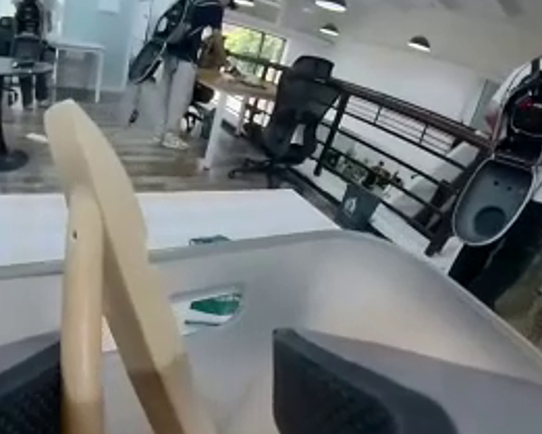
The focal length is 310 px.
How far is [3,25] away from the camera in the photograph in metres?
2.798

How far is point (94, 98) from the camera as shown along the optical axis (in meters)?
4.047

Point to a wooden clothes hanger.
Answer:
[104,262]

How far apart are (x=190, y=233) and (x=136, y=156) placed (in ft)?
8.294

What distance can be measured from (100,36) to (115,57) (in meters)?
0.466

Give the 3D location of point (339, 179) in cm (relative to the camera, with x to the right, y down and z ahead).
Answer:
(77.6, -40.8, 362.5)

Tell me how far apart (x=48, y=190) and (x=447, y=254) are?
315.9cm

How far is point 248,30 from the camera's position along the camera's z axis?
221.34 inches

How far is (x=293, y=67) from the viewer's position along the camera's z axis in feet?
7.833

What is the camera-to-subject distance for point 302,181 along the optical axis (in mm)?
3489

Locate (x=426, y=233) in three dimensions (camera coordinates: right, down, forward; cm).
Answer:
(140.8, 16.7, 288.5)

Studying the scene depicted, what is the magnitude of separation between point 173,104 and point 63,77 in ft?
9.379

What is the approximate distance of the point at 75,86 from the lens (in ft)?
14.187

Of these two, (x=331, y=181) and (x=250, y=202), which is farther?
(x=331, y=181)

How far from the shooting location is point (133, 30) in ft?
15.043

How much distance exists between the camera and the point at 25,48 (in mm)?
2502
